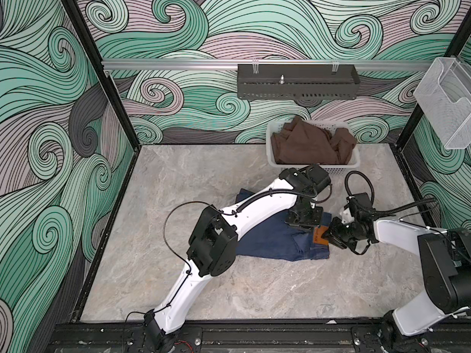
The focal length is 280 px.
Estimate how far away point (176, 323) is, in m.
0.637
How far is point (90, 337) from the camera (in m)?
0.758
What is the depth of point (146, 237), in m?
0.957
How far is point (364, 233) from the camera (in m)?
0.711
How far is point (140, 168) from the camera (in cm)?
116.3
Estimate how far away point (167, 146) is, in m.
1.254
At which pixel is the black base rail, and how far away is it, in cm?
(208, 340), 75.9 cm
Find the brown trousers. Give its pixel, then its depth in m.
(299, 141), 1.135 m
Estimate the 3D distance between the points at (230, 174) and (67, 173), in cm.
55.5
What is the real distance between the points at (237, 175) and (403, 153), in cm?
77.9
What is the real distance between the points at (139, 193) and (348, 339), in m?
0.860
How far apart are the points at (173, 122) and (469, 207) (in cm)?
112.8
